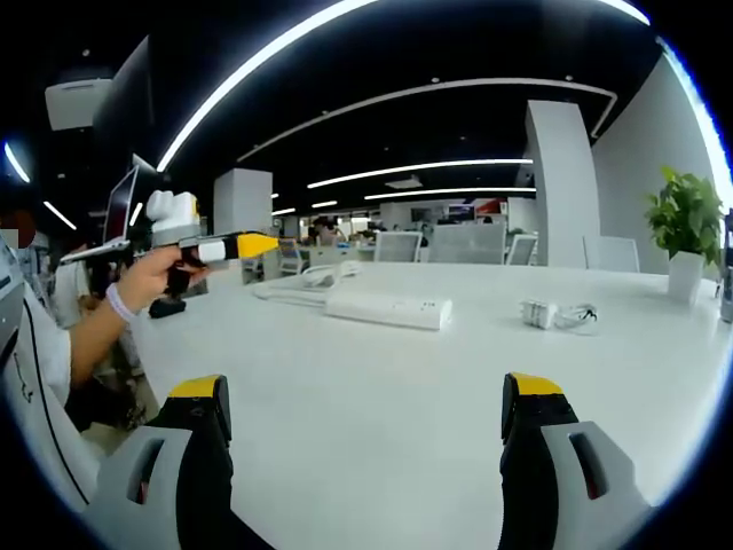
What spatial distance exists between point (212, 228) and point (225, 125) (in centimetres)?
266.6

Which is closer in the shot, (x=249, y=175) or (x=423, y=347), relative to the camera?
(x=423, y=347)

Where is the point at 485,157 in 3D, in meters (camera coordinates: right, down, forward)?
(2.208, -2.163, 3.730)

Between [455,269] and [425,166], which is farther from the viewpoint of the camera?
[425,166]

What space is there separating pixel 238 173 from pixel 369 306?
4.854 meters

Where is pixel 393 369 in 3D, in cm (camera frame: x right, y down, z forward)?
(2.8, 9.7, 23.2)

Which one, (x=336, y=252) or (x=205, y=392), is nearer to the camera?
(x=205, y=392)

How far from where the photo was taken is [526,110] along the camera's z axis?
204.6cm

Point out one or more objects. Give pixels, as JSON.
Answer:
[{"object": "potted green plant", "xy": [685, 229]}, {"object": "dark monitor", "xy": [127, 206]}]

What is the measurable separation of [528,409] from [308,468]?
0.126 m

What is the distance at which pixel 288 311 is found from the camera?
445 millimetres

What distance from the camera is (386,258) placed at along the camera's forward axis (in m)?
2.062

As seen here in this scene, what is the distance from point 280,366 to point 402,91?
10.051ft

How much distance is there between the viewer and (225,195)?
4.098m

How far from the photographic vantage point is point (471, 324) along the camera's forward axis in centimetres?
33.6

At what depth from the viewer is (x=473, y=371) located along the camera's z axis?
0.211 meters

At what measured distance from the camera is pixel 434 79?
195.3 cm

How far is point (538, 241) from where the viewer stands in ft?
8.007
